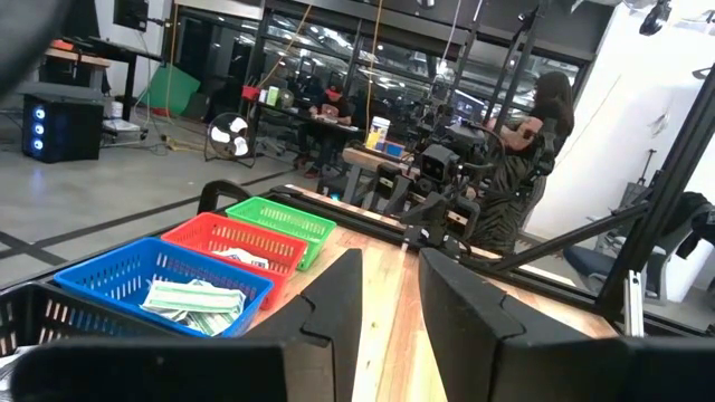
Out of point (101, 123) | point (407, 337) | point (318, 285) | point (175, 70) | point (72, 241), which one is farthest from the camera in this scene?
point (175, 70)

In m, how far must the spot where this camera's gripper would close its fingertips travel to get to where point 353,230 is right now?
0.68

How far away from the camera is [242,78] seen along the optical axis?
4.33 m

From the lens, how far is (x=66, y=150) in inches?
118.17

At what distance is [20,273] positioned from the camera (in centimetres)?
160.9

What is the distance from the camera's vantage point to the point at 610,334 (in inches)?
25.26

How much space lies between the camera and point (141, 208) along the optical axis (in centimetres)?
259.1

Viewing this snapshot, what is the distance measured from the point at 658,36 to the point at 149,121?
5544 millimetres

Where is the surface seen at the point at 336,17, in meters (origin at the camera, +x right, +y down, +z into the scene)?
(-0.245, -1.984, 3.815)

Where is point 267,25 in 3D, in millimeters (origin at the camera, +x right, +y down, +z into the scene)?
(-1036, -2013, 4036)

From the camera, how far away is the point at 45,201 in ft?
7.51

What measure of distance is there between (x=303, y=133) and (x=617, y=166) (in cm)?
322.4

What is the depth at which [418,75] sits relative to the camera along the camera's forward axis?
3.68 meters

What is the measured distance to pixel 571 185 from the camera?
354.2 centimetres

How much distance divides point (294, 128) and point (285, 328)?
440.8 cm

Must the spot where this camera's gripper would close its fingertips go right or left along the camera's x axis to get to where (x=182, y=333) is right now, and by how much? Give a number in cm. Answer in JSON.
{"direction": "left", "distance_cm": 14.9}

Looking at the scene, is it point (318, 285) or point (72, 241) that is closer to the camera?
point (318, 285)

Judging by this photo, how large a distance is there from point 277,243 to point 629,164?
12.952 ft

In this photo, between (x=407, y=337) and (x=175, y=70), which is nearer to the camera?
(x=407, y=337)

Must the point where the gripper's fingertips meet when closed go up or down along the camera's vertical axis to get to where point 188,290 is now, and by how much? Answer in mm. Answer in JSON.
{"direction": "down", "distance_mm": 65}

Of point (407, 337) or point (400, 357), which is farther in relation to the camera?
point (407, 337)

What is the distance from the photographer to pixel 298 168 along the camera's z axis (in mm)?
4404

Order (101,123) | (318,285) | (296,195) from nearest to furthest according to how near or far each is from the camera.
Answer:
(318,285)
(296,195)
(101,123)

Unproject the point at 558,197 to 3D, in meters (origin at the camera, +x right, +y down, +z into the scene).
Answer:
(1.976, -0.074, 3.591)

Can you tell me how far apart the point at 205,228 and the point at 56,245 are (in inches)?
77.26

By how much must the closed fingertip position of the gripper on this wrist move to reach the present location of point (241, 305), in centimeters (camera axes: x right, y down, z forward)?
(-12.6, 8.0, 24.5)

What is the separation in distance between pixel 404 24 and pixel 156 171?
9.249 feet
